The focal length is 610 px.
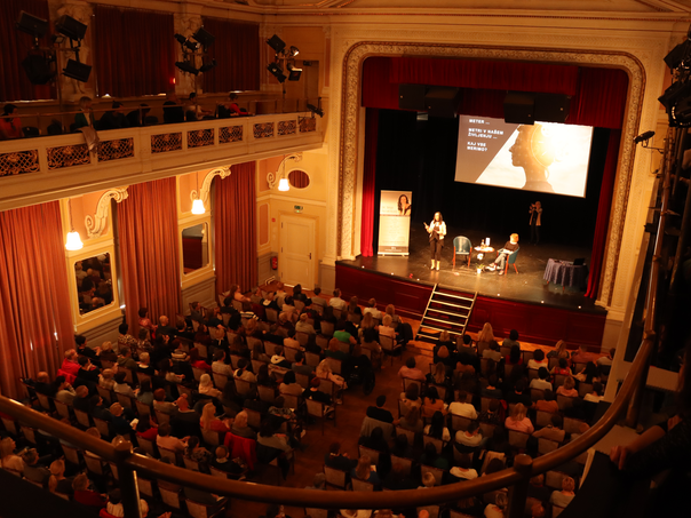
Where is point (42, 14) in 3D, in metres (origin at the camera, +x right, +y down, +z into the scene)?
(-4.81, -3.90, 9.79)

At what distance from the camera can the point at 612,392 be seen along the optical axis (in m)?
3.48

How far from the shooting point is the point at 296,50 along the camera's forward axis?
13.4 m

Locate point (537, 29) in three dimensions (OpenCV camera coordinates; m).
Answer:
(3.85, -4.62, 12.11)

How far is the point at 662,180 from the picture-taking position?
24.9ft

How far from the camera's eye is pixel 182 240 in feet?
46.0

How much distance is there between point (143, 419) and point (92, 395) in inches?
70.4

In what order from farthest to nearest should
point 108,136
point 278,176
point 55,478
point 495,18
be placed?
point 278,176 → point 495,18 → point 108,136 → point 55,478

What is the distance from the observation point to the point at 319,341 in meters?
11.3

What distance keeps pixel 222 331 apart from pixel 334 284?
16.3 ft

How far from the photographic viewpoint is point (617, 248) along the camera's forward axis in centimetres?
1264

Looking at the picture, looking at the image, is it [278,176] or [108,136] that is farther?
[278,176]

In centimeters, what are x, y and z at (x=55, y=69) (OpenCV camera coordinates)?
(-478, -313, 1015)

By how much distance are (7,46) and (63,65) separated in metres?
1.10

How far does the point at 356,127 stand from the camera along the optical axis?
48.1 ft

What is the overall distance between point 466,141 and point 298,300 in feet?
20.7

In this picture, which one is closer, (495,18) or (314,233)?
(495,18)

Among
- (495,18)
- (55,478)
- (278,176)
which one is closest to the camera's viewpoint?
(55,478)

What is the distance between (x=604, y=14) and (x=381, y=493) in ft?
39.7

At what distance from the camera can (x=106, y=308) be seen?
39.9ft

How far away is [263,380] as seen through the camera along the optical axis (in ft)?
30.1

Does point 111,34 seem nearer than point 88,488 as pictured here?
No

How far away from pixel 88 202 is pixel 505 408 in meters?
8.21
